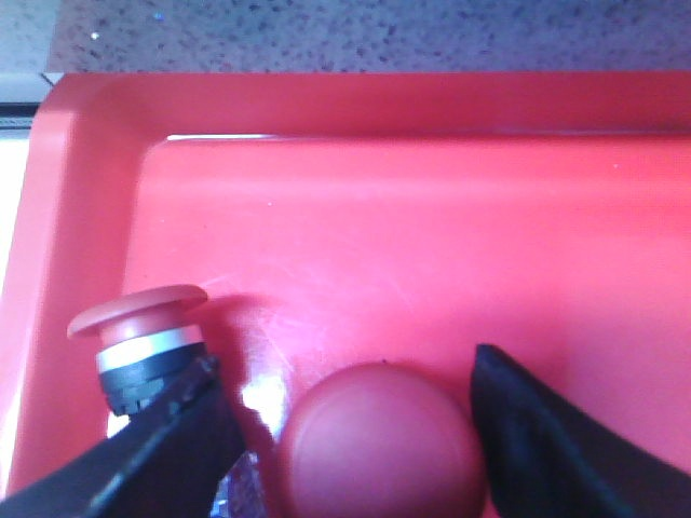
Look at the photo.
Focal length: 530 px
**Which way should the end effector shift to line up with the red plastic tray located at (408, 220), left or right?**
right

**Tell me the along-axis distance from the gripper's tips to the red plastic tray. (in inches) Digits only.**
3.2

